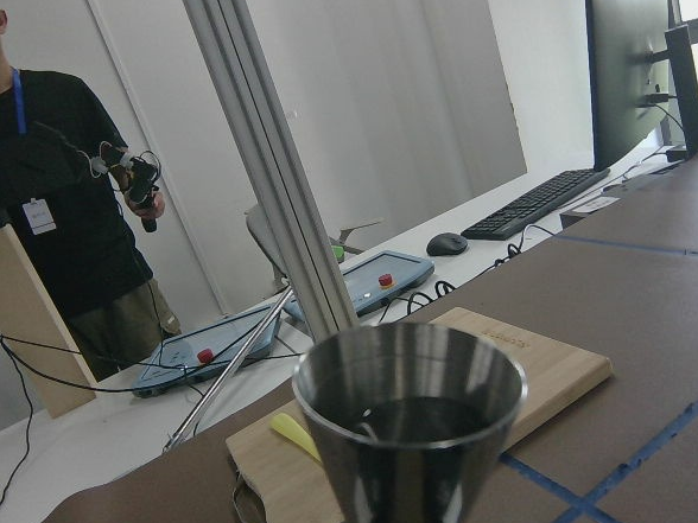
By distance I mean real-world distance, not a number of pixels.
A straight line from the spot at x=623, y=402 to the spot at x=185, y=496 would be 16.8 in long.
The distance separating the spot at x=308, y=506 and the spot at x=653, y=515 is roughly 10.1 in.
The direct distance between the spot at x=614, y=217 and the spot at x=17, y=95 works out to 59.3 in.
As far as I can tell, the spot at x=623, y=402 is 18.5 in from the camera.
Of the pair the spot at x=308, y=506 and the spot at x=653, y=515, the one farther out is the spot at x=308, y=506.
